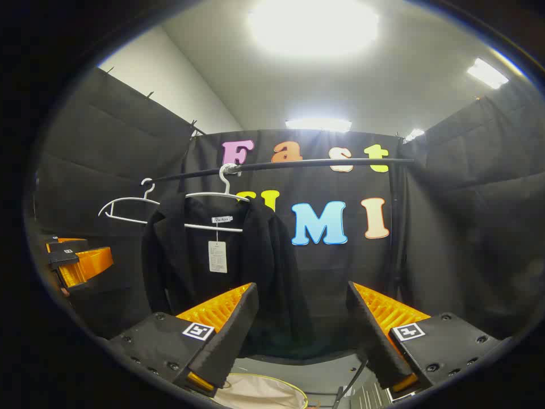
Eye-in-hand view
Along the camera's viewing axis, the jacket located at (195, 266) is 16.5 in out.
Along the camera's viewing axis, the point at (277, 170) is 51.0 in out.
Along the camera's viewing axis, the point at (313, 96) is 89.4 in out.
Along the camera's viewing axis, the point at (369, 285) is 34.1 in out.
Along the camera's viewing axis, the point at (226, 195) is 18.1 in out.
